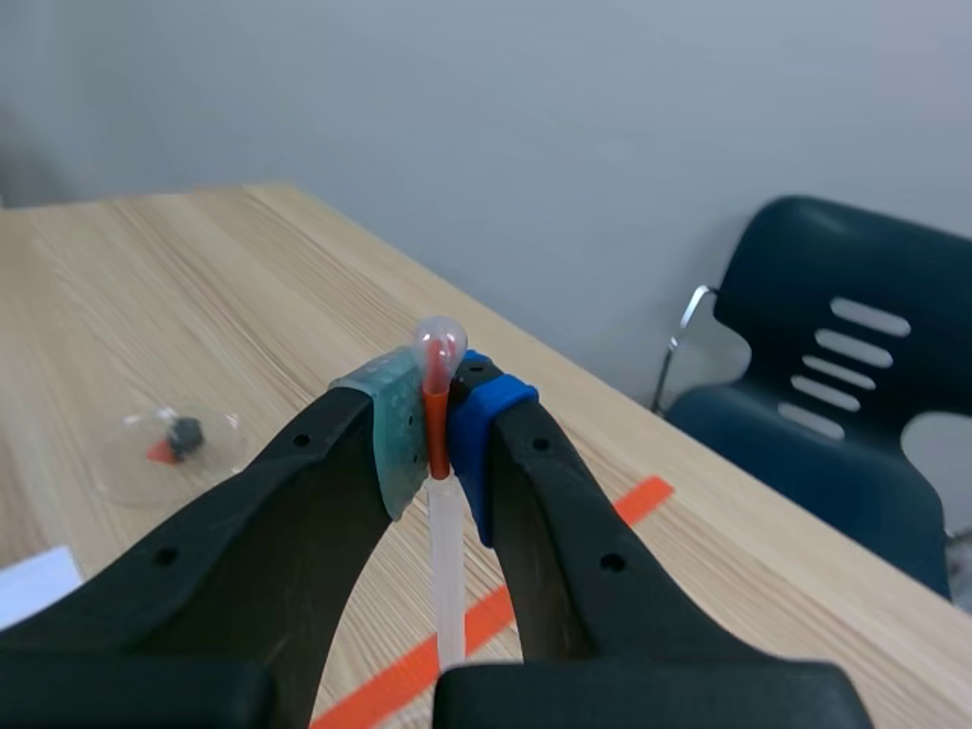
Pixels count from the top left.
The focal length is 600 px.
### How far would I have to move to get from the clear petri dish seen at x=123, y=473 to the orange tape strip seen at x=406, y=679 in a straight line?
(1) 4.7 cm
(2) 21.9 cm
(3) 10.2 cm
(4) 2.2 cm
2

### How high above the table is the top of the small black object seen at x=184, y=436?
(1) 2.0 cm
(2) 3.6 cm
1

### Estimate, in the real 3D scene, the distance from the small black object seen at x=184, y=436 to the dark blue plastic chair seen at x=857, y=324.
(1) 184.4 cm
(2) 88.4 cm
2

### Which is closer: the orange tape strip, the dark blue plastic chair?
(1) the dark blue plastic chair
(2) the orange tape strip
2

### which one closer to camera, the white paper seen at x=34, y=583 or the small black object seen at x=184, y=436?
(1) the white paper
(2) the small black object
1

